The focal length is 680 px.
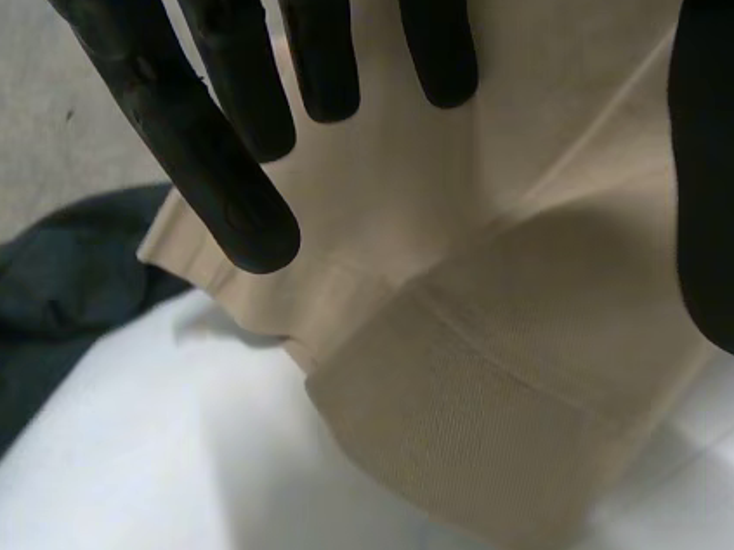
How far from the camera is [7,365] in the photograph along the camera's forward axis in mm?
319

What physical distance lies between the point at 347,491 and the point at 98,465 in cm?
10.3

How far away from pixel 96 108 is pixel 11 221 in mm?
117

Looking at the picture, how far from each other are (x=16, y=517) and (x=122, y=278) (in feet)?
0.439

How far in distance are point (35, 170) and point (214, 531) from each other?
48.8 cm

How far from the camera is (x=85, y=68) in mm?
575

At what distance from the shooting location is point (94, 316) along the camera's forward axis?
0.330 m

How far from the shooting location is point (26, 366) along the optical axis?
316mm

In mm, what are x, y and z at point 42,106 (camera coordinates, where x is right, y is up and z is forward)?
(-261, 136, 574)

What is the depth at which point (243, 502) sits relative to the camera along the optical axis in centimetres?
18.9

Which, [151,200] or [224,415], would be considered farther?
[151,200]

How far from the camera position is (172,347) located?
0.293 metres

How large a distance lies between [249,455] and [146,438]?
0.167ft

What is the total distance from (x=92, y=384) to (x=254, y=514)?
0.447ft

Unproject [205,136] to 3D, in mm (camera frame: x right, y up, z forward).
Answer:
(-27, 23, 118)

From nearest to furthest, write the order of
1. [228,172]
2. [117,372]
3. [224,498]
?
[228,172] < [224,498] < [117,372]

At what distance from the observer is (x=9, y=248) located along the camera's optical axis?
34.5 centimetres

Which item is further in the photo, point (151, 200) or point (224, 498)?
point (151, 200)

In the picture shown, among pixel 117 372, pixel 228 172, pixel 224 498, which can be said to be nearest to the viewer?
pixel 228 172

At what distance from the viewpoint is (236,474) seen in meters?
0.201

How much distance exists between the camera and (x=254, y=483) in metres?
0.195

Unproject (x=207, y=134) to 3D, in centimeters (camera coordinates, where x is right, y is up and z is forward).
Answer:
(-2.7, 2.4, 11.8)

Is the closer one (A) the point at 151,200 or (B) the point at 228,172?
(B) the point at 228,172
